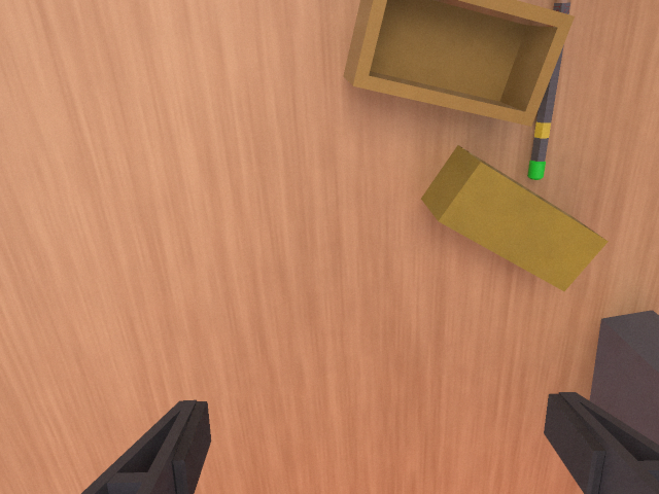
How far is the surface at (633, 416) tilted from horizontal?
~90°.
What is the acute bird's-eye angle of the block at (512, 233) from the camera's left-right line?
~31°.
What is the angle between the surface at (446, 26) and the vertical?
~90°.
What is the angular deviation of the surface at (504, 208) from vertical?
~90°.
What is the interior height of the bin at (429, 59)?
~2.8 centimeters.
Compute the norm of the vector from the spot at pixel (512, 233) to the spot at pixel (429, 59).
~9.4 centimeters.
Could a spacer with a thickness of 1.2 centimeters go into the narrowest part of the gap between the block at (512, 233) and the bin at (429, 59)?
Yep.
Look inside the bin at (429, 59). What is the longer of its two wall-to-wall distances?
~7.3 centimeters.
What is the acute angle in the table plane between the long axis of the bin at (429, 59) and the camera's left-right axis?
~13°.
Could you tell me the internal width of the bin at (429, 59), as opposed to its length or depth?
~3.5 centimeters.
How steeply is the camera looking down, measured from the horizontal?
~64°.
